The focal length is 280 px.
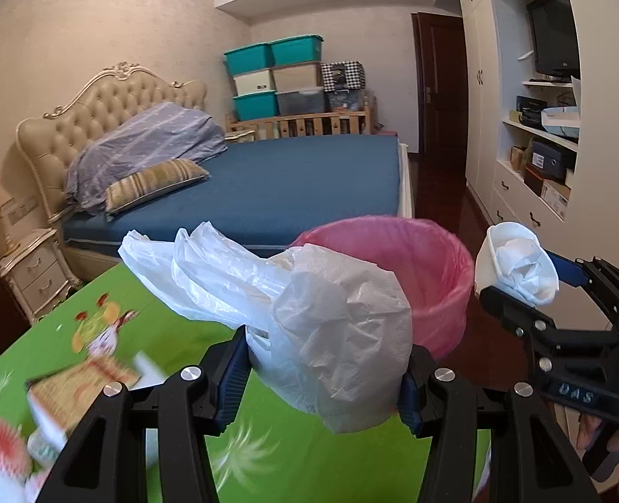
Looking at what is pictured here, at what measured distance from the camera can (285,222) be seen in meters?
0.801

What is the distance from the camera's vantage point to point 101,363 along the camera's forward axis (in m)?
0.179

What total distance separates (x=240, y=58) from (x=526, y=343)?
3695 mm

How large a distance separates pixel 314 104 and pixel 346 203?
2.491 metres

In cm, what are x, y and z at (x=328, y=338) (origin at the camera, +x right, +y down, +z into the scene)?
(0.5, 2.5, 7.8)

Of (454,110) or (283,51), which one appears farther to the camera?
(454,110)

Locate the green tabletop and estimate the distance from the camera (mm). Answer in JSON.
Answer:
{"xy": [295, 473], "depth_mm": 153}

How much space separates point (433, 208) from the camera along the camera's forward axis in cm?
220.2

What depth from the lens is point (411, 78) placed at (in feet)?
9.965

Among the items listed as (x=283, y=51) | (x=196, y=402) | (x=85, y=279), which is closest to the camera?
(x=196, y=402)

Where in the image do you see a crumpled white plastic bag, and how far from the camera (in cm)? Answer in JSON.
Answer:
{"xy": [317, 316], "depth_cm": 7.9}

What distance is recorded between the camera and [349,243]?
0.436m

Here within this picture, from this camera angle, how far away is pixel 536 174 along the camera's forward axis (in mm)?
947

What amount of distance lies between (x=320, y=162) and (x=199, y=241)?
1.314 m

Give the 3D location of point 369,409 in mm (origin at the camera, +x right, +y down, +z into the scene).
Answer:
(19, 52, 79)

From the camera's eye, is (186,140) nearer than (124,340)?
No

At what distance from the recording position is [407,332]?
3.27 inches

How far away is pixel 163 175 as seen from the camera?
1.187m

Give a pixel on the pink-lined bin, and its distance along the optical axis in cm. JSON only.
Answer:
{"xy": [434, 271], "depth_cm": 37.5}

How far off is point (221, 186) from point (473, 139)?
2260 millimetres
